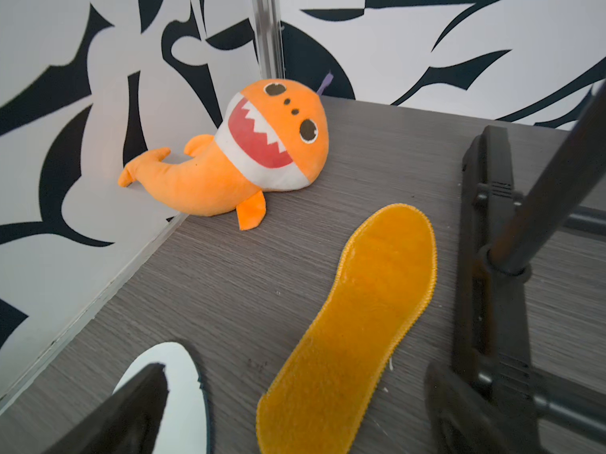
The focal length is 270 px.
Relative to the jaws, the side-to-side position of the orange insole is 1.9 in to the right.
The forward distance from the fingertips along the tool axis to the orange insole is 3.3 in.
